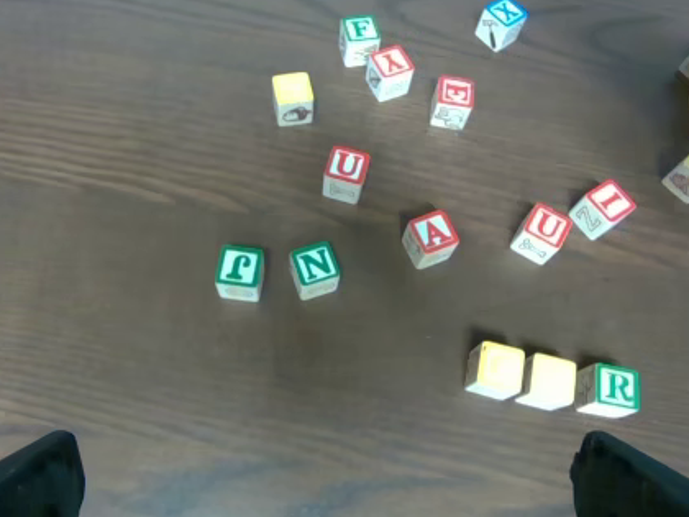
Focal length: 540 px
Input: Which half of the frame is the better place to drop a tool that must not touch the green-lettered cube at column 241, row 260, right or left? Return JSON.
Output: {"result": "right"}
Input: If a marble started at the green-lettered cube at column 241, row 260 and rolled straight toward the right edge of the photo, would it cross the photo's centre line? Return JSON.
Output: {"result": "yes"}
